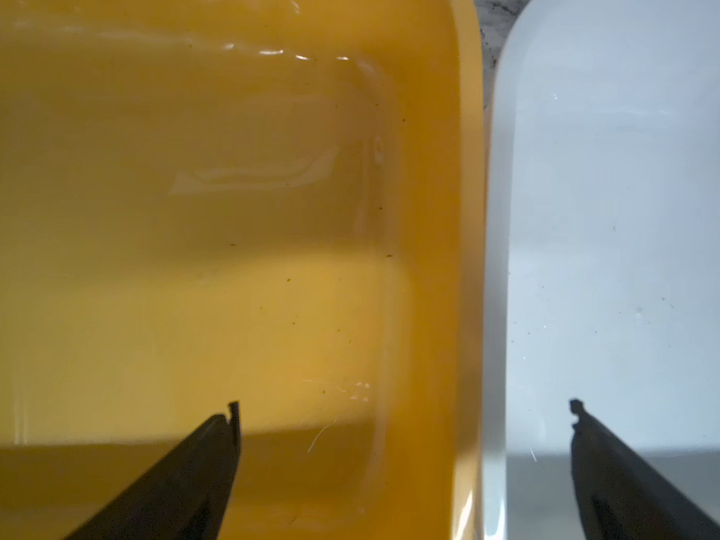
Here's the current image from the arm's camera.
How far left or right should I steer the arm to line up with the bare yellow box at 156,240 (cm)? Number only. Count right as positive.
-10.9
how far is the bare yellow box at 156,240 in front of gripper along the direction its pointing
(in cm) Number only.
7.9
